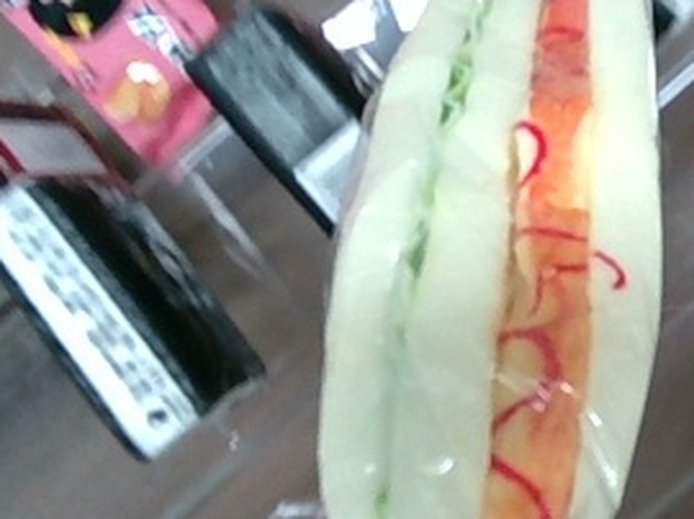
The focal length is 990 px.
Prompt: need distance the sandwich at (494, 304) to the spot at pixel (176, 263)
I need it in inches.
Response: Close to 7.0 in.

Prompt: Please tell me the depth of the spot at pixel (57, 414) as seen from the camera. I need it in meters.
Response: Maybe 0.422 m.

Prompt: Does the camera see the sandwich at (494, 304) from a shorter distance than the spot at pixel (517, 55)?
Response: yes

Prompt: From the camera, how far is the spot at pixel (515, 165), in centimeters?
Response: Close to 13.7 cm.

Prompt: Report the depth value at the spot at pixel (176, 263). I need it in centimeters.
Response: 29.4 cm.

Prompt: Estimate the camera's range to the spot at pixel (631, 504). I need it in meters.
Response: About 0.375 m from the camera.

